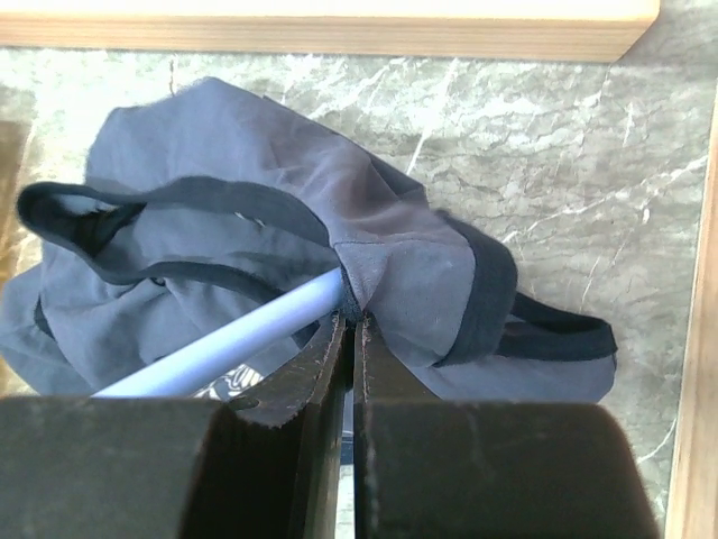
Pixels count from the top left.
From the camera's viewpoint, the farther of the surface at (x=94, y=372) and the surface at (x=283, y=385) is the surface at (x=94, y=372).
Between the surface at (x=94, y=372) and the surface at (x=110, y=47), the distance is 245 millimeters.
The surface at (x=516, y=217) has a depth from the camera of 298 millimeters.
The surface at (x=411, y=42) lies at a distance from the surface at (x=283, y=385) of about 267 millimeters.
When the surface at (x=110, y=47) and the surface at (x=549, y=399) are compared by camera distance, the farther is the surface at (x=110, y=47).
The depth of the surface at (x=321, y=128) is 278 millimeters.
